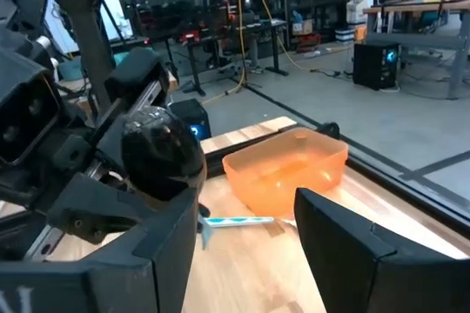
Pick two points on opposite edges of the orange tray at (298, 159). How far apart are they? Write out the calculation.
Physical span ≈ 19.5 cm
Edge pixels: (235, 194), (348, 149)
Span in pixels = √((348 − 235)² + (194 − 149)²) = 122 px
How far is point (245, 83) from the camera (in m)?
4.157
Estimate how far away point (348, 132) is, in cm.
244.8
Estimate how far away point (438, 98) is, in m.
2.736
